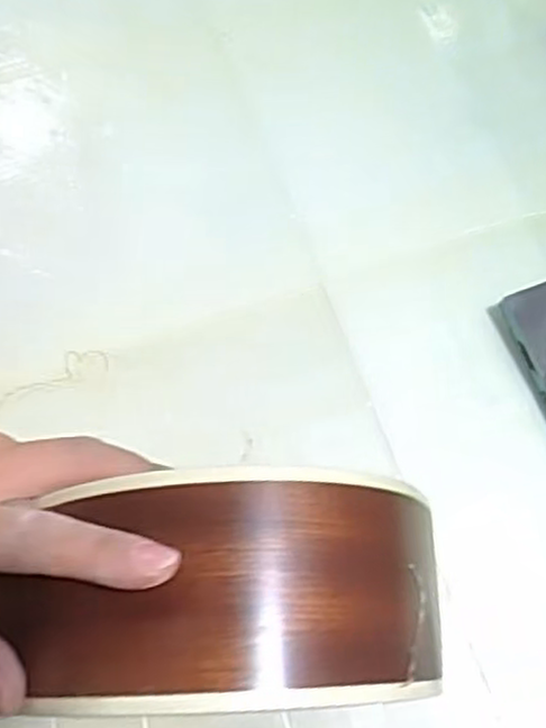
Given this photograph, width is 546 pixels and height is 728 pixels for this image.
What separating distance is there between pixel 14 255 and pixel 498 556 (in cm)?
31.4

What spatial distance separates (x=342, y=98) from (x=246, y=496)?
0.344 metres

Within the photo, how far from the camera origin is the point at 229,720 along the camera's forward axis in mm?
375

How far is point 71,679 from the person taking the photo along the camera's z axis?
0.235 metres

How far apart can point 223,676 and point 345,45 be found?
1.383ft

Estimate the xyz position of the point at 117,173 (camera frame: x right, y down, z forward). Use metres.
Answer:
(-0.094, -0.116, 0.499)

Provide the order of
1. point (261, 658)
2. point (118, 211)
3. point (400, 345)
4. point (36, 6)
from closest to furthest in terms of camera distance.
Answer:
point (261, 658) → point (400, 345) → point (118, 211) → point (36, 6)

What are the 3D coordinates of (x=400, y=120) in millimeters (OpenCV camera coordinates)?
(79, -150, 494)

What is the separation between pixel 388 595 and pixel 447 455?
188 millimetres

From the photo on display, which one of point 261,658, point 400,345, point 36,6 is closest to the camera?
point 261,658

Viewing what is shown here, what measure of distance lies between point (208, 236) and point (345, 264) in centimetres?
8.2

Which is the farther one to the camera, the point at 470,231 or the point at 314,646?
the point at 470,231

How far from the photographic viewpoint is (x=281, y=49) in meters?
0.523

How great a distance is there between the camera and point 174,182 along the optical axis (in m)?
0.494

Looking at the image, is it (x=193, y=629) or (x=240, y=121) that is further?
(x=240, y=121)

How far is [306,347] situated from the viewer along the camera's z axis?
0.444m

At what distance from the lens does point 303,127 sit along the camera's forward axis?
50.1cm

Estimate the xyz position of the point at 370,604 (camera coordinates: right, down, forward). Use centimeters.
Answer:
(2.9, 7.1, 23.7)

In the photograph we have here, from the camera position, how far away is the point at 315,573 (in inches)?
9.15

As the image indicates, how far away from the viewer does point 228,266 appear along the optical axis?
1.530 ft

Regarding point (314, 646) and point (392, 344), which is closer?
point (314, 646)

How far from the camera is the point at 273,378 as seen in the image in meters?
0.442

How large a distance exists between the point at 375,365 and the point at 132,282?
0.480 feet
